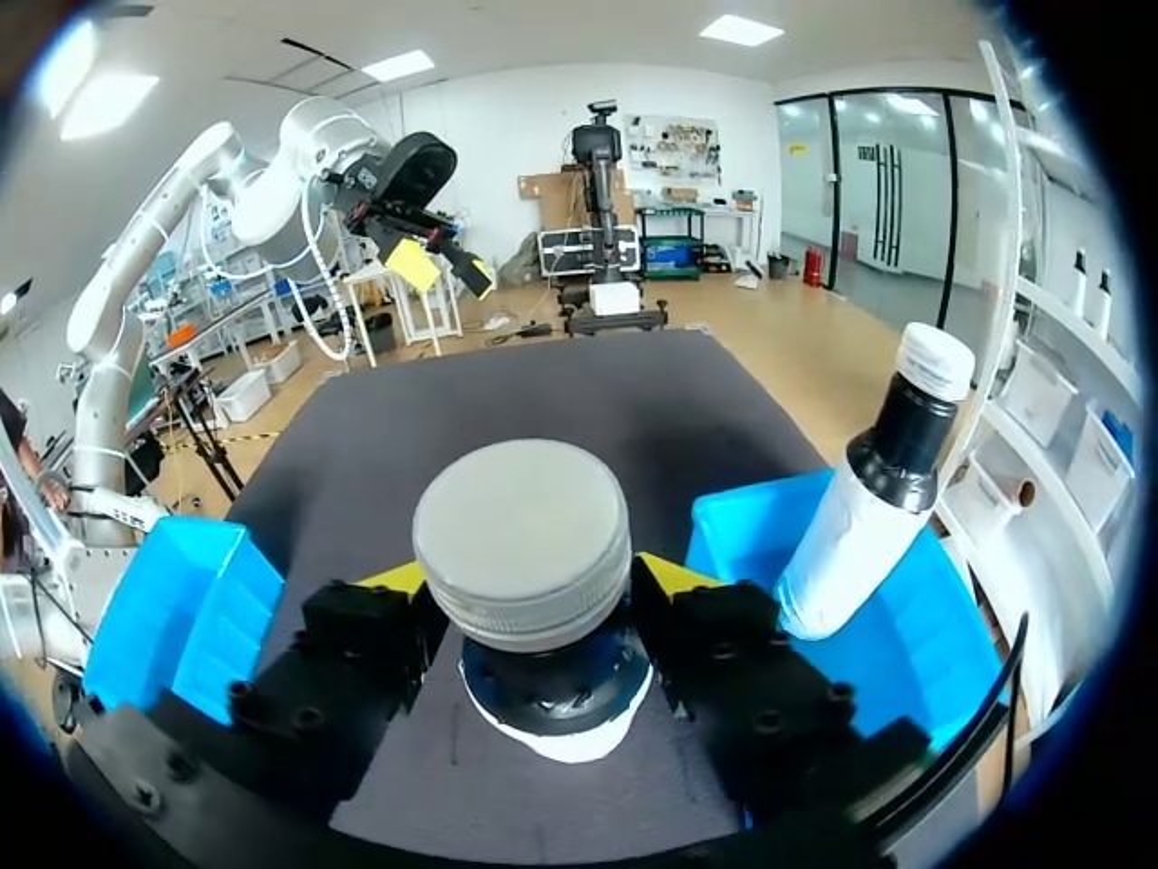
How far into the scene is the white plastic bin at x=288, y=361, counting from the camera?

2537 millimeters.

